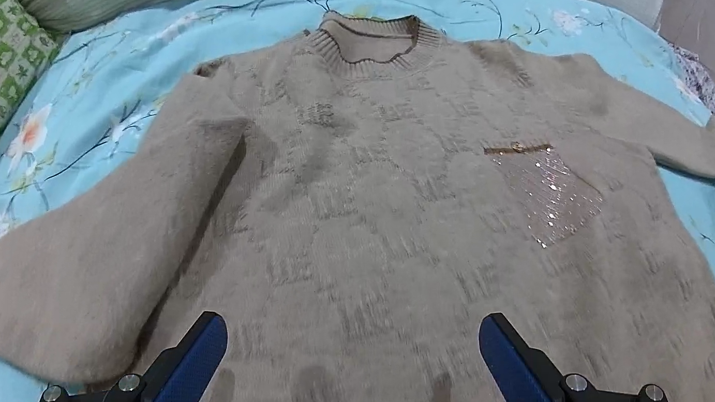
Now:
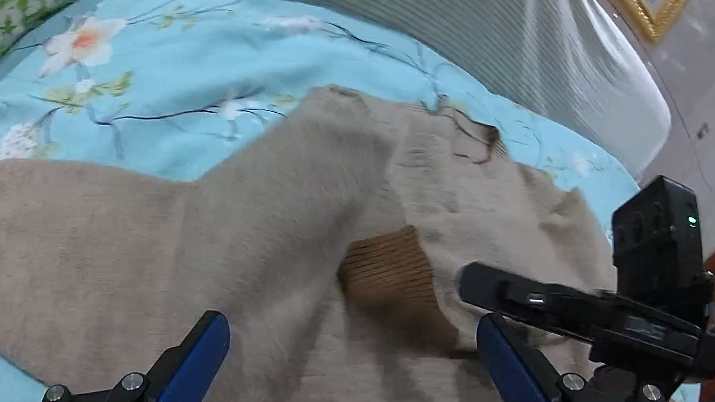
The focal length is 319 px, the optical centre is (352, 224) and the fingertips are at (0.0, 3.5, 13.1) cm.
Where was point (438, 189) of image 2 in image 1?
[298, 110]
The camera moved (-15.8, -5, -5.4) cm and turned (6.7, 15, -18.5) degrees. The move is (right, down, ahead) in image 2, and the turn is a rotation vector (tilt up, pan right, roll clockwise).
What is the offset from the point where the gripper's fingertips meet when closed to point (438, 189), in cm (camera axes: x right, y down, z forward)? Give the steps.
Match in image 1: (298, 110)
Lens distortion: small
With the camera's turn undone = (298, 110) rotated by (-6.7, -15, 18.5) degrees = (247, 119)
Shift in x = 247 - 438 = -191 px
Pixels from centre = 247 - 352 = -105 px
Depth = (focal length * move right - pixels from centre * move ahead) / shift = (319 * (-15.8) - (-105) * (-5.4)) / (-191) = (-5040.2 - 567) / (-191) = -5607.2 / (-191) = 29.4 cm
Right of the camera: about 8.2 cm
Down from the camera: about -3.4 cm
From the fingertips = (right, down, depth) - fingertips = (8.2, -3.4, 29.4) - (0.0, 3.5, 13.1) = (8.2, -6.9, 16.3) cm
Between the fingers? no
